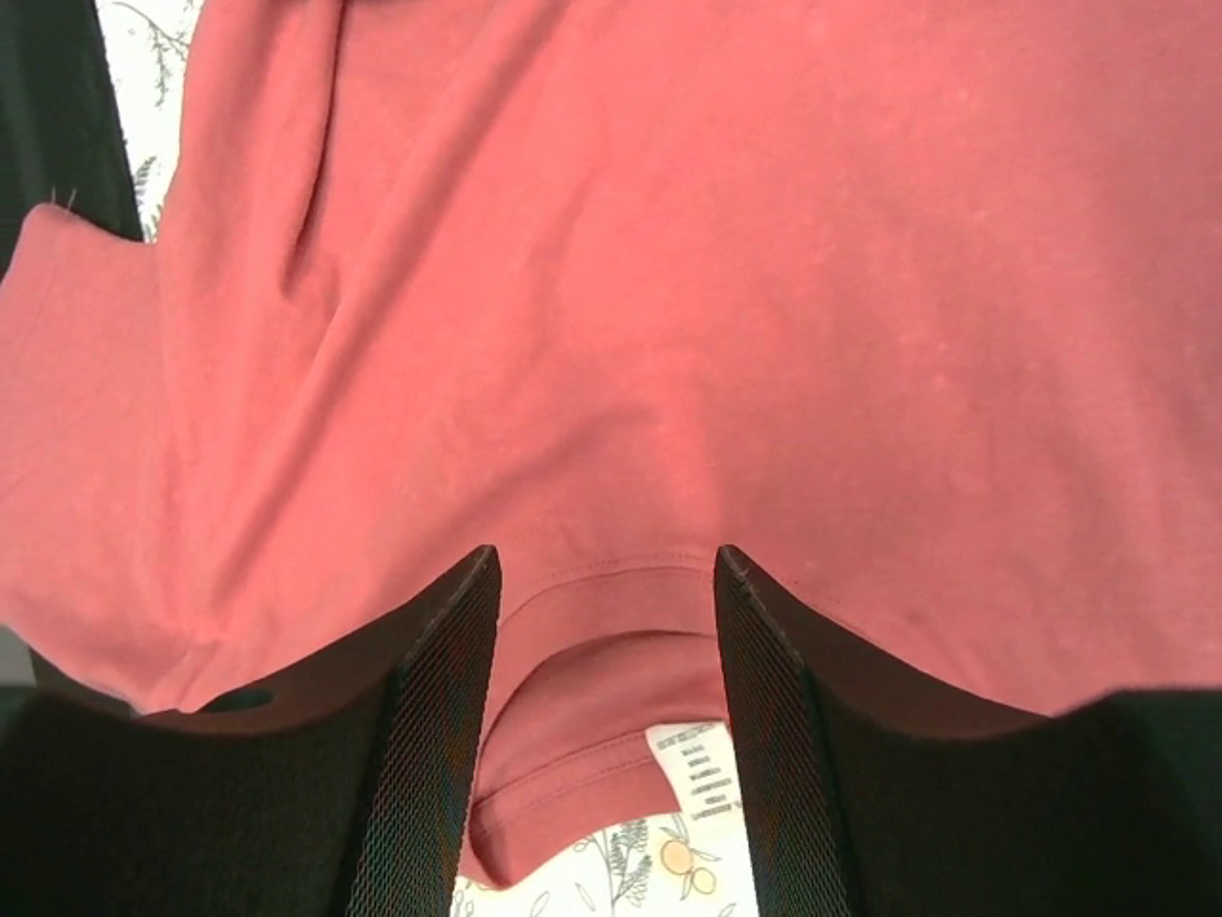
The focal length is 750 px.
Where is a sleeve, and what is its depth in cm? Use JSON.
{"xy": [86, 488], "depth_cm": 32.5}
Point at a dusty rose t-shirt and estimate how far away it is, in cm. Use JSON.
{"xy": [608, 291], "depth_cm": 24.1}
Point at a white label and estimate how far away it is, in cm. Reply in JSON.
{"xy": [694, 753], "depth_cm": 23.6}
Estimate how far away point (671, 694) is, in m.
0.24
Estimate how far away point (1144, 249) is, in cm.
18.9
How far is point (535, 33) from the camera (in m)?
0.24
